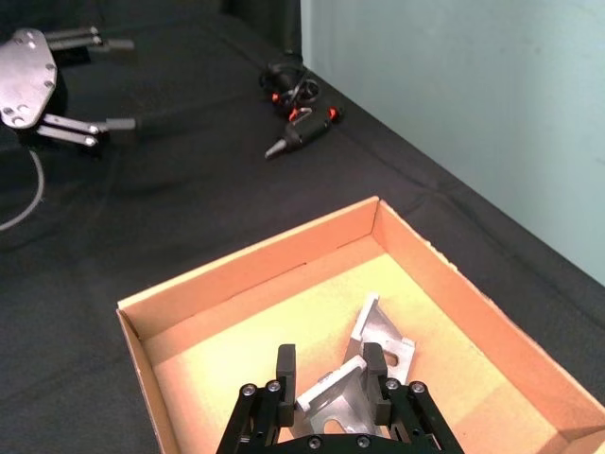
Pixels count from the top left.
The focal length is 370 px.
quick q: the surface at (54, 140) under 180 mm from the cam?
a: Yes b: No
b
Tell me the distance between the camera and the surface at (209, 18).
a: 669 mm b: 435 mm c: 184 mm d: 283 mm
a
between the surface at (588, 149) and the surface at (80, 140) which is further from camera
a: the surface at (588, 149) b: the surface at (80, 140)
a
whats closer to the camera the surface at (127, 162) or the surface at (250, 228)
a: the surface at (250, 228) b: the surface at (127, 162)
a
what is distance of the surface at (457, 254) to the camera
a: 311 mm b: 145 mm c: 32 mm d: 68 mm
a
